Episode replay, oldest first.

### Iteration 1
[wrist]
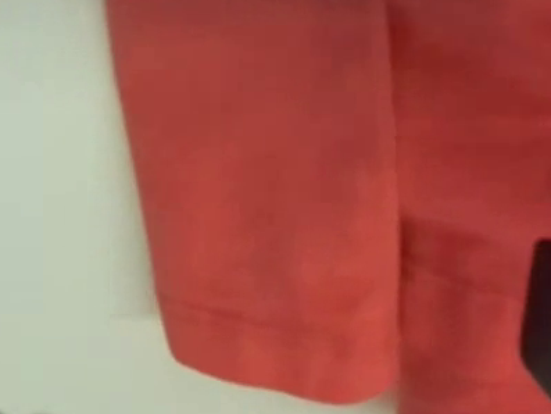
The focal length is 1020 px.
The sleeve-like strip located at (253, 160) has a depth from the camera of 21.4 cm.
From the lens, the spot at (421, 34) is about 19.4 cm away.
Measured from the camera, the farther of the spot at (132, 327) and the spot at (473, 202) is the spot at (132, 327).

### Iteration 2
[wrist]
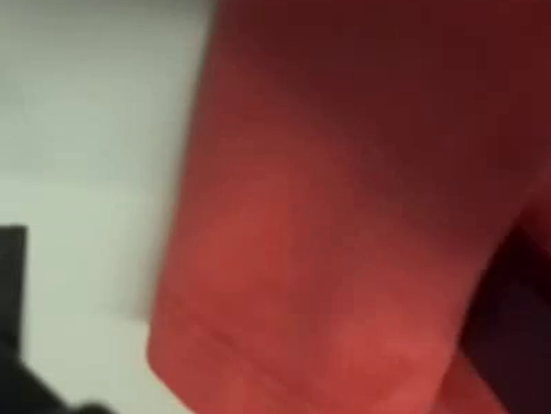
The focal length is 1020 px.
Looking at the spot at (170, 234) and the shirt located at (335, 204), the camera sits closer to the shirt located at (335, 204).
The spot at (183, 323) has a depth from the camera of 19.2 cm.

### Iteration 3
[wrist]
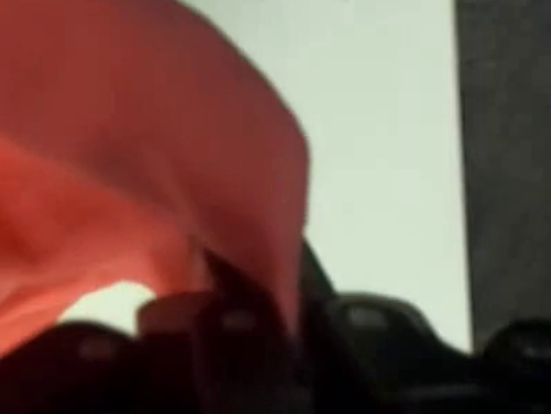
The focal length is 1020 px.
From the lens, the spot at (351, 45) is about 30.5 cm away.
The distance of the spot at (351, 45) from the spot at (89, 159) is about 16.3 cm.
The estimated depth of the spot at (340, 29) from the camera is 29.8 cm.

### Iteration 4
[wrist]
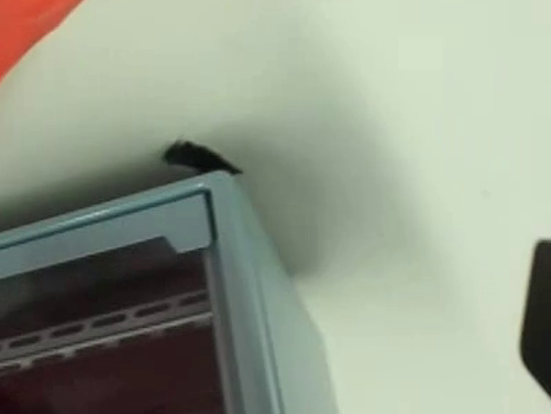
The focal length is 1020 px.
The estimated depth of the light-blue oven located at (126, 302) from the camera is 48.6 cm.
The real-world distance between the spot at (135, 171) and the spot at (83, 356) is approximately 10.5 cm.
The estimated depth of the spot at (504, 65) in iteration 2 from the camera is 14.9 cm.
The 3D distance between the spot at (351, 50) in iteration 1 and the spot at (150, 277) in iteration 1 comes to 8.7 cm.
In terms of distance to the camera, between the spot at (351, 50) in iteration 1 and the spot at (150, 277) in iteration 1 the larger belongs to the spot at (150, 277) in iteration 1.
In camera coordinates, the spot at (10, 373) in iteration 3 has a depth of 11.3 cm.
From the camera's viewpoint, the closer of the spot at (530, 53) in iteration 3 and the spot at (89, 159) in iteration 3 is the spot at (89, 159) in iteration 3.
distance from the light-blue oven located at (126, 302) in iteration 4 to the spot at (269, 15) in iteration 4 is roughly 14.9 cm
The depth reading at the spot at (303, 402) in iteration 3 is 10.7 cm.
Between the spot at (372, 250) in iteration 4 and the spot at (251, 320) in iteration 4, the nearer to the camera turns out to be the spot at (251, 320) in iteration 4.
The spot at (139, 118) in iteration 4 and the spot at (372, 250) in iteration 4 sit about 18.9 cm from each other.
